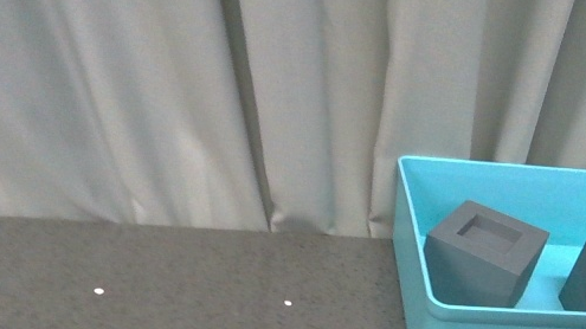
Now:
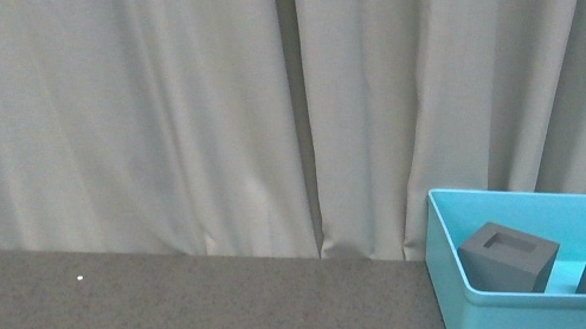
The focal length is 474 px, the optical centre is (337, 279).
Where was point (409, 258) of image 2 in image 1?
[374, 235]
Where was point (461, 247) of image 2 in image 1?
[430, 235]
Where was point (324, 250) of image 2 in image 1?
[274, 222]
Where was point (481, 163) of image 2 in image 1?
[463, 127]
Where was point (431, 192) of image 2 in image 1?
[401, 159]
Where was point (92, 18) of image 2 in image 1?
out of view
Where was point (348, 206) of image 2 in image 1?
[300, 174]
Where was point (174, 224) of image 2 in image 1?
[93, 186]
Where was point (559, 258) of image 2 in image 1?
[549, 244]
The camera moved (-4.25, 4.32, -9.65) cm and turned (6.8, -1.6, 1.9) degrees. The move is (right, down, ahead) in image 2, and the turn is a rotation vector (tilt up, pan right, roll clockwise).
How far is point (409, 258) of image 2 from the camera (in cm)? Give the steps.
Match in image 1: (374, 235)
Lens distortion: small
Corrected for the turn = (374, 235) rotated by (-6.8, 1.6, -1.9) degrees = (387, 290)
Shift in y = 290 - 258 = 32 px
Pixels from centre = 290 - 279 = 11 px
Depth = (focal length * move down - pixels from centre * move ahead) / shift = (474 * 4.32 - 11 * (-9.65)) / 32 = (2047.68 - (-106.15)) / 32 = 2153.83 / 32 = 67.3 cm
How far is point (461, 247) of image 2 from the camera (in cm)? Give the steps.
Match in image 1: (430, 235)
Lens distortion: small
Corrected for the turn = (430, 235) rotated by (-6.8, 1.6, -1.9) degrees = (443, 288)
Shift in y = 288 - 247 = 41 px
Pixels from centre = 288 - 279 = 9 px
Depth = (focal length * move down - pixels from centre * move ahead) / shift = (474 * 4.32 - 9 * (-9.65)) / 41 = (2047.68 - (-86.85)) / 41 = 2134.53 / 41 = 52.1 cm
